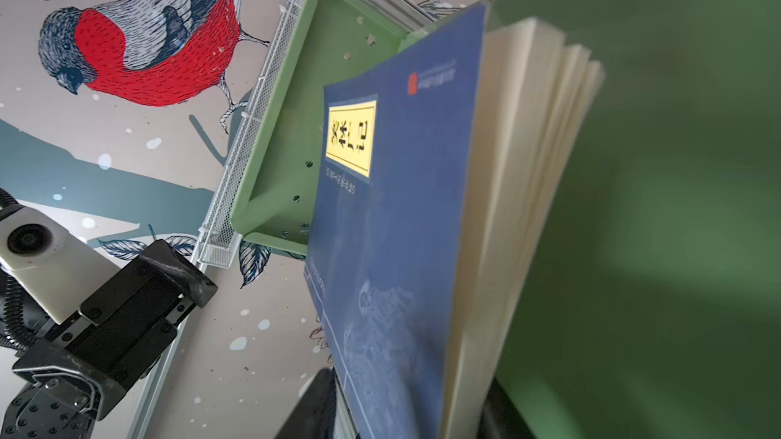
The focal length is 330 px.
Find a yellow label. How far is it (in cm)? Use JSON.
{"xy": [350, 134], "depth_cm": 17.0}
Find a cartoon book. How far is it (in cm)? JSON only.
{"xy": [452, 130], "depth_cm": 8.0}
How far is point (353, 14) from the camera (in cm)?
27.2
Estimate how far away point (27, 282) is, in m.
0.237
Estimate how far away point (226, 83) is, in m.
0.606
